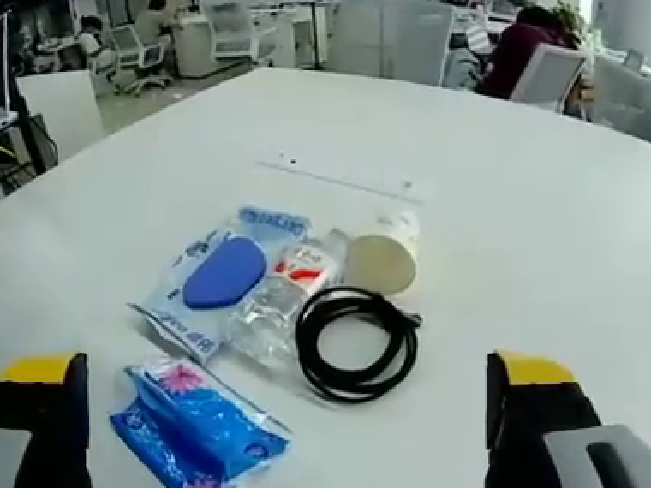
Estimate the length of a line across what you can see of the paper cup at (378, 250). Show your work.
Real size ≈ 7.2 cm
Edge pixels: (348, 248), (417, 254)
Apparent size = √((417 - 348)² + (254 - 248)²) = 69 px
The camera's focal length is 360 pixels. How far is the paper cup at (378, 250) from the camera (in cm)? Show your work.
Distance from the camera = focal length · real size / apparent size = 360 · 7.2 / 69 = 37.6 cm
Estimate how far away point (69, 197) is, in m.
0.614
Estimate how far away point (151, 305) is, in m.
0.381
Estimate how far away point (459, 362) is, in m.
0.287
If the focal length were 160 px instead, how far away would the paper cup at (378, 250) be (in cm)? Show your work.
Distance from the camera = focal length · real size / apparent size = 160 · 7.2 / 69 = 16.7 cm
